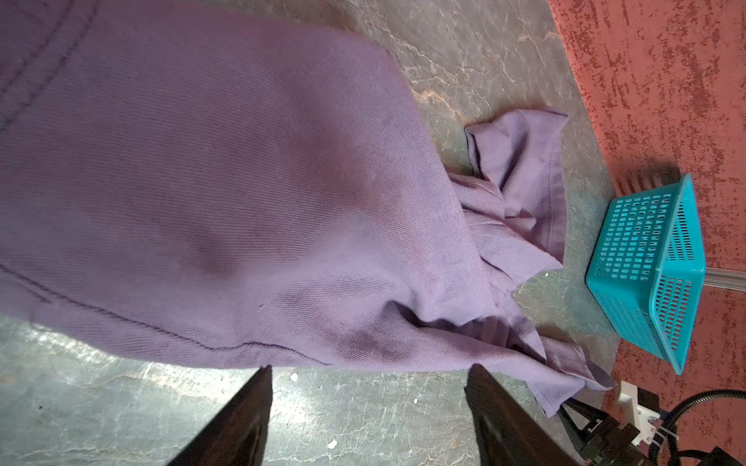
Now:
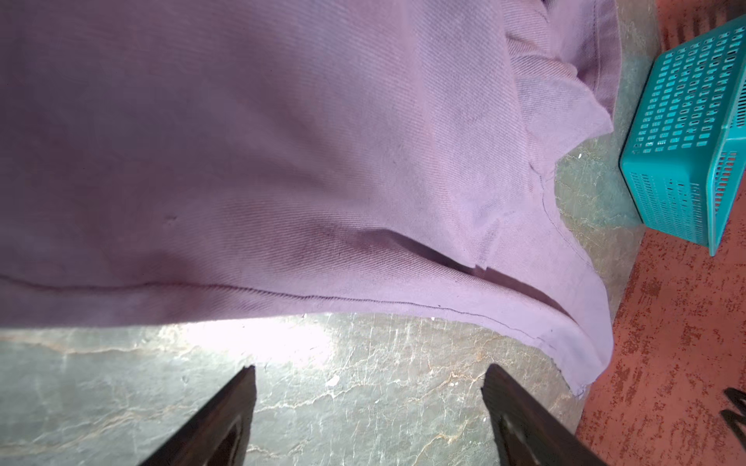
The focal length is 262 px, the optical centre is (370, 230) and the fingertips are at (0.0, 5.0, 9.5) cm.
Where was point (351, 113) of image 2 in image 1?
[373, 257]
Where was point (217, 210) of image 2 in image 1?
[286, 302]
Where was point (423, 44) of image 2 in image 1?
[419, 222]
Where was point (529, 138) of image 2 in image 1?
[492, 271]
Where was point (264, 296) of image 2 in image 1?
[302, 357]
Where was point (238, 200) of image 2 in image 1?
[299, 297]
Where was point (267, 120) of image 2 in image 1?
[323, 257]
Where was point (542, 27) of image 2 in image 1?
[497, 203]
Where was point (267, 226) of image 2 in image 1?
[312, 318]
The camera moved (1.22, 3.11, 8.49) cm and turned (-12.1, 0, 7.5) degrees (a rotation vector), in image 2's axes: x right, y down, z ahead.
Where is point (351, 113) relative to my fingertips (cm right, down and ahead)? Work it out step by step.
Same point in image 1: (373, 257)
Lens distortion: small, but non-square pixels can throw off triangulation
Depth by eye: about 12.8 cm
Right of the camera: about -0.9 cm
Down from the camera: about -5.4 cm
Offset = (right, down, depth) - fingertips = (-0.9, -5.4, 12.8) - (0.0, 5.0, 9.5) = (-0.9, -10.4, 3.3) cm
Would the fingertips close on that exact spot? no
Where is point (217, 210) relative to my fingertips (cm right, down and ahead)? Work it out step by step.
Same point in image 1: (286, 302)
Lens distortion: small
With the camera's turn undone = (286, 302) rotated by (12.1, 0, -7.5) degrees = (295, 255)
Shift in x = 295 - 217 = 78 px
Pixels from centre = 295 - 370 = -75 px
Depth = (focal length * move right - pixels from centre * move ahead) / shift = (262 * 1.22 - (-75) * 8.49) / 78 = (319.64 - (-636.75)) / 78 = 956.39 / 78 = 12.3 cm
Right of the camera = (x - centre x) * depth / focal length = (217 - 370) * 12.3 / 262 = -7.2 cm
Down from the camera = (y - centre y) * depth / focal length = (210 - 230) * 12.3 / 262 = -0.9 cm
Offset = (right, down, depth) - fingertips = (-7.2, -0.9, 12.3) - (0.0, 5.0, 9.5) = (-7.2, -5.9, 2.8) cm
Would the fingertips close on that exact spot? no
